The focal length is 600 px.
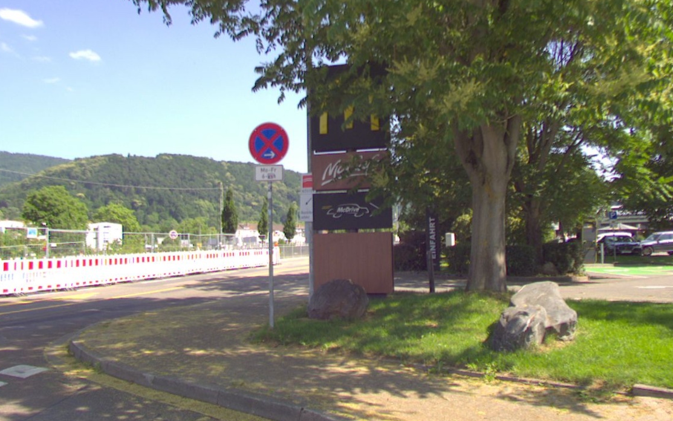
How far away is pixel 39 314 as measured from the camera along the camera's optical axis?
12401mm

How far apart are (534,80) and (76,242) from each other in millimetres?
39904

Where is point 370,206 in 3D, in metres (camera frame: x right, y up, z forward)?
(0.61, 0.07, 10.99)

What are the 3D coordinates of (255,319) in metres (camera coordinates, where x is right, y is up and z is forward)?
(-1.34, -1.75, 9.84)

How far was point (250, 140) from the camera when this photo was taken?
27.8 ft

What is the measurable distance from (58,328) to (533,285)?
7.96 meters

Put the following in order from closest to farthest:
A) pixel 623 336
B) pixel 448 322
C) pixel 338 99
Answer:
pixel 623 336 → pixel 448 322 → pixel 338 99

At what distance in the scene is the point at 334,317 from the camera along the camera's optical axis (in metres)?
8.71

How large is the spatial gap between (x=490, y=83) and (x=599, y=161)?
18.6 metres

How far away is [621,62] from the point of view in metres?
5.66

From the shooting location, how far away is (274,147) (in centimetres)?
844

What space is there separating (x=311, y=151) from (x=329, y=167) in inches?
17.4

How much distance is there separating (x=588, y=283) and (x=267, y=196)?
4343 cm

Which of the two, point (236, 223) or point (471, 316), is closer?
point (471, 316)

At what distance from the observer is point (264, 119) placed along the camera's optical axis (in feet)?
27.8

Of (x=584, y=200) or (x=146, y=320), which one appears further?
(x=584, y=200)

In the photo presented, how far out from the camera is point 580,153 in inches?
900

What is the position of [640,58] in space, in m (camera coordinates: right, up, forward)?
(2.87, 1.39, 5.94)

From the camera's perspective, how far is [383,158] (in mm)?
10525

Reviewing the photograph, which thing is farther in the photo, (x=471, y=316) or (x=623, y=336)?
(x=471, y=316)

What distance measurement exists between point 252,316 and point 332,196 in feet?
8.48

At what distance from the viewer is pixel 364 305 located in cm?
891

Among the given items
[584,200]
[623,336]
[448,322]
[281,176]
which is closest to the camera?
[623,336]
